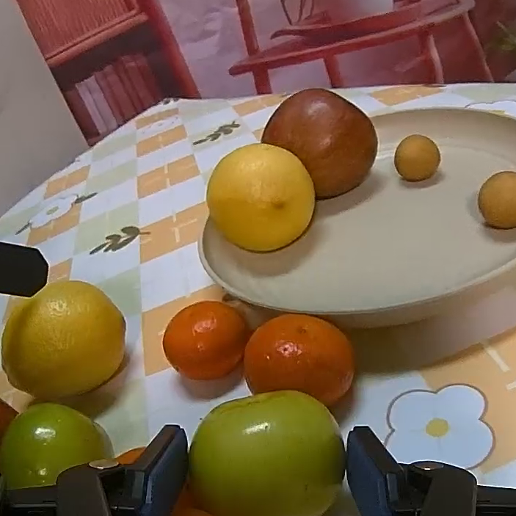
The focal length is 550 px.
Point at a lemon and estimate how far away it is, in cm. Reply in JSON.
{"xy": [261, 196], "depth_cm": 26.2}
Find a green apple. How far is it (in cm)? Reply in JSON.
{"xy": [265, 454], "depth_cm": 12.9}
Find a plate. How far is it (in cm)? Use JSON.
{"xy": [392, 252], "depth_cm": 25.9}
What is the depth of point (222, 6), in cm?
78.5
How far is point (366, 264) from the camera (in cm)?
26.0
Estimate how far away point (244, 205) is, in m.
0.267
